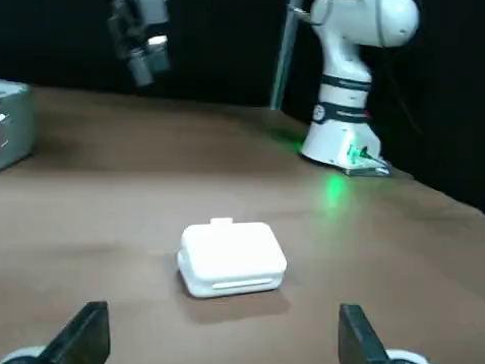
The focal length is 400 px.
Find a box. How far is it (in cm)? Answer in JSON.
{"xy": [232, 258], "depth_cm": 41.4}
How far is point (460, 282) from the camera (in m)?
0.525
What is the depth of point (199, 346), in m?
0.346
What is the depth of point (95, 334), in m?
0.129
